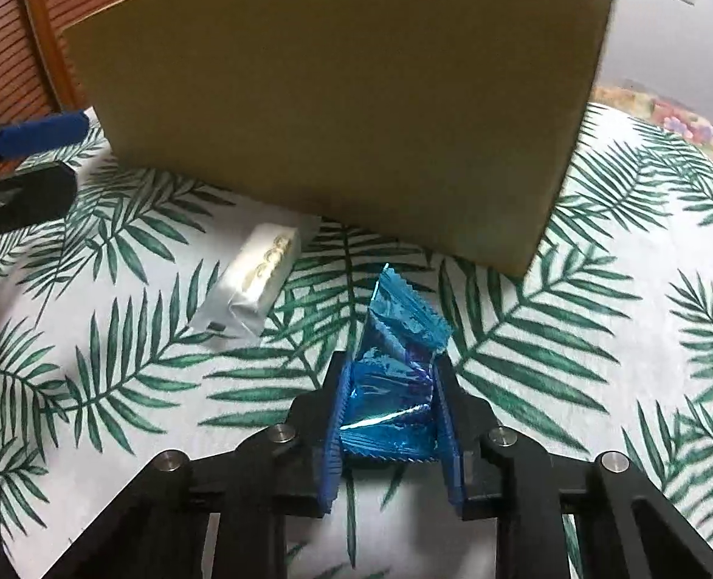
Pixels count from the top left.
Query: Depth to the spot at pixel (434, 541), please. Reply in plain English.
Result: Depth: 0.097 meters.
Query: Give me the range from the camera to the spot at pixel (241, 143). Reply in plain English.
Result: 0.164 meters from the camera.
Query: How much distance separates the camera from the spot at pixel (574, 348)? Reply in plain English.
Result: The spot at pixel (574, 348) sits about 0.130 meters away.
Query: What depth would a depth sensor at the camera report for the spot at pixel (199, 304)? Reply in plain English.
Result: I'd say 0.160 meters.
